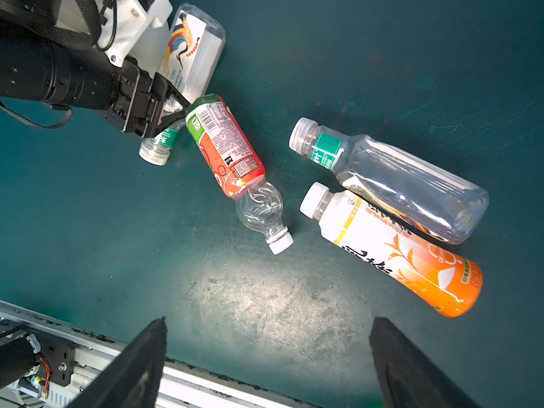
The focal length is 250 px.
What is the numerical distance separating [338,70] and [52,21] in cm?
30.2

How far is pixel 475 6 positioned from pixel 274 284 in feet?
1.317

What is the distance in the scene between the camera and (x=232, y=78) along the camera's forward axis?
1.183ft

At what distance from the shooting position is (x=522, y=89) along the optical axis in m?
0.286

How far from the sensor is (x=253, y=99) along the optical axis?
0.354 m

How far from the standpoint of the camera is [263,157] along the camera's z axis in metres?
0.352

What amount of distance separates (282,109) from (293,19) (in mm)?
117

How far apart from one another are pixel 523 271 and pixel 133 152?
538 millimetres

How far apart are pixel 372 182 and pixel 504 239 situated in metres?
0.166

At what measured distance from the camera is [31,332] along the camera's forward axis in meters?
0.454

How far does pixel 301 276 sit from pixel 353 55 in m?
0.281

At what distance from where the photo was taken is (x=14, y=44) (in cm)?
18.3

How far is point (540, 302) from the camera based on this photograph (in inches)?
11.13

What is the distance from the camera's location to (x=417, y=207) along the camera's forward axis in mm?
258

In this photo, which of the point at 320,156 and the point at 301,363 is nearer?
the point at 320,156

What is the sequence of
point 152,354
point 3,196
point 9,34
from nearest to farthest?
point 152,354, point 9,34, point 3,196

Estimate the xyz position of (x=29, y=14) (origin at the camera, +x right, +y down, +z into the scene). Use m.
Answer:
(-0.186, -0.135, 0.180)

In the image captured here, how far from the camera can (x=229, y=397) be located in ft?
1.202

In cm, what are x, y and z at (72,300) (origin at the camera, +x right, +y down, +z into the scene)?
(-35.8, 16.1, 43.4)

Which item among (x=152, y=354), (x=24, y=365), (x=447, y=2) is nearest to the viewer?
(x=152, y=354)

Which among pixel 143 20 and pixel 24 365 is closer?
pixel 143 20

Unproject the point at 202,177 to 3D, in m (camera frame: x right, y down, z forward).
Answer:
(-0.105, -0.038, 0.372)

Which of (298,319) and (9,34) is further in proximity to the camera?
(298,319)
